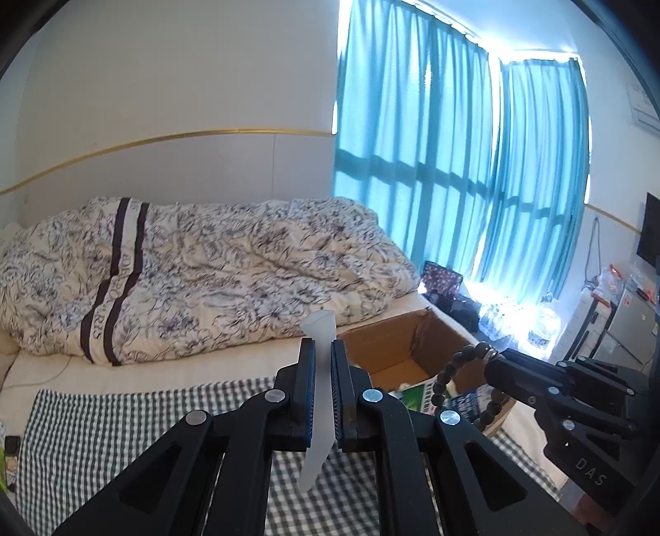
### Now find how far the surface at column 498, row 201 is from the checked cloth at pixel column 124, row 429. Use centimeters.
263.8

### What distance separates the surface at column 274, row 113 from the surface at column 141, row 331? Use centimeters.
110.7

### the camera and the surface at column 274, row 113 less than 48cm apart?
No.

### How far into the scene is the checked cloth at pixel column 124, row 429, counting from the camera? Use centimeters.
32.3

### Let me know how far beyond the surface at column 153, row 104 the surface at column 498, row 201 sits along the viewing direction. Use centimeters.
97.5

